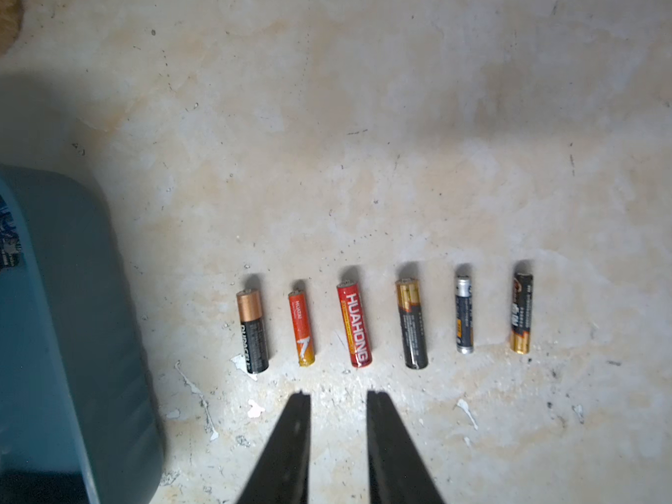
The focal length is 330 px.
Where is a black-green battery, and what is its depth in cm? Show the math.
Pixel: (463, 281)
Edge pixels: (463, 276), (465, 353)
Apparent size = √((465 − 463)² + (353 − 276)²) = 77 px
True size ≈ 4.4 cm
Distance from the camera = focal length × true size ÷ apparent size = 330 × 4.4 ÷ 77 = 18.9 cm
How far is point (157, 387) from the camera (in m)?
0.232
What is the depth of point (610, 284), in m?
0.193
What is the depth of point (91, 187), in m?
0.226
